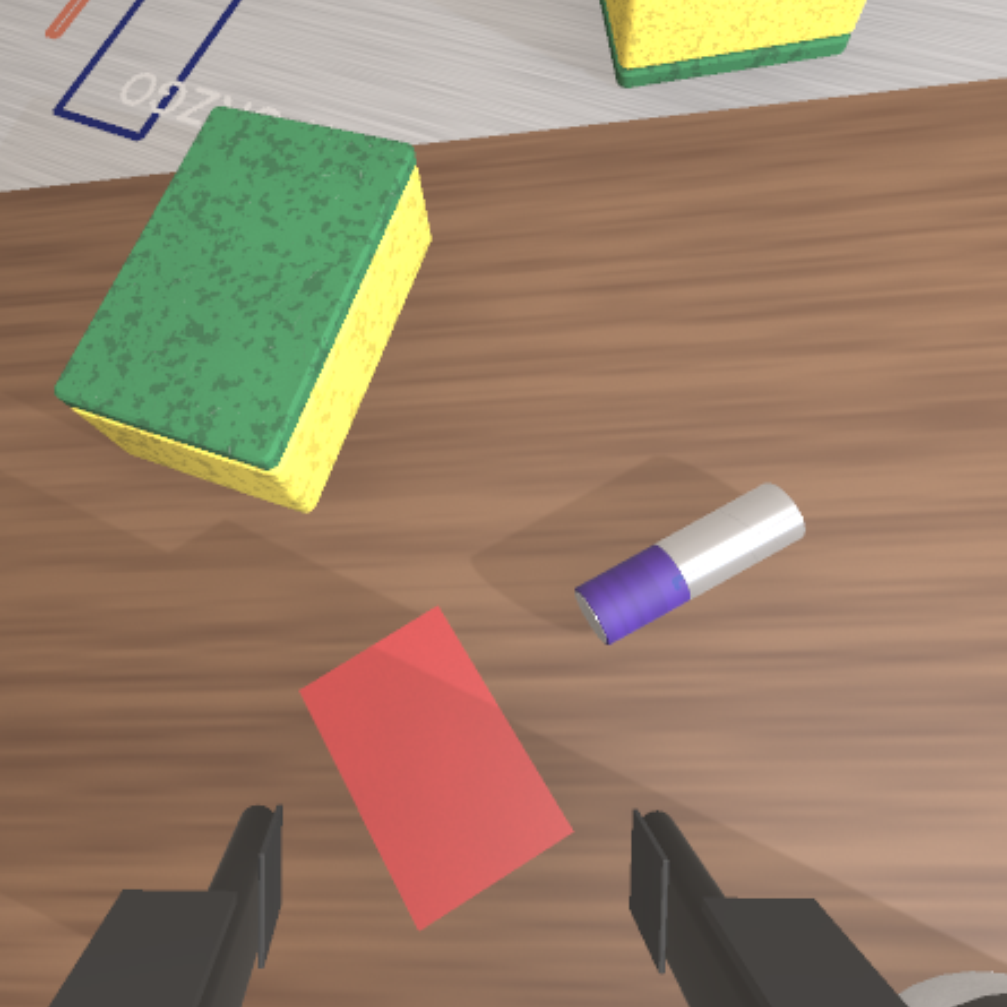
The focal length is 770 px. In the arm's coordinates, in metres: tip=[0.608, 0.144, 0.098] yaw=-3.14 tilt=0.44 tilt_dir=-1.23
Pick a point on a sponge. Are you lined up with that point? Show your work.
Sponge: pixel (254, 304)
Where the gripper would land: (465, 846)
Gap right in the image ≈ -0.045 m
Gap up in the image ≈ 0.115 m
Image right, in the arm's axes = (cos(yaw), sin(yaw)) = (cos(-3.14), sin(-3.14)) = (-1.000, -0.002)
Image up, in the arm's axes = (-sin(yaw), cos(yaw)) = (0.002, -1.000)
Move = gap right * image right + gap up * image up = -0.045 * (-1.000, -0.002) + 0.115 * (0.002, -1.000) = (0.045, -0.115) m
Target = tip + move = (0.608, 0.144) + (0.045, -0.115) = (0.653, 0.029) m
Distance to move = sqrt(0.045^2 + (-0.115)^2) = 0.123 m
Lined up (within 0.02 m)? 0.123 >= 0.02, so no
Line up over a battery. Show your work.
Battery: pixel (689, 562)
Where the gripper would land: (465, 846)
Gap right in the image ≈ 0.049 m
Gap up in the image ≈ 0.058 m
Image right, in the arm's axes = (cos(yaw), sin(yaw)) = (cos(-3.14), sin(-3.14)) = (-1.000, -0.002)
Image up, in the arm's axes = (-sin(yaw), cos(yaw)) = (0.002, -1.000)
Move = gap right * image right + gap up * image up = 0.049 * (-1.000, -0.002) + 0.058 * (0.002, -1.000) = (-0.049, -0.058) m
Target = tip + move = (0.608, 0.144) + (-0.049, -0.058) = (0.559, 0.086) m
Distance to move = sqrt((-0.049)^2 + (-0.058)^2) = 0.076 m
Lined up before moving (within 0.02 m)? 0.076 >= 0.02, so no
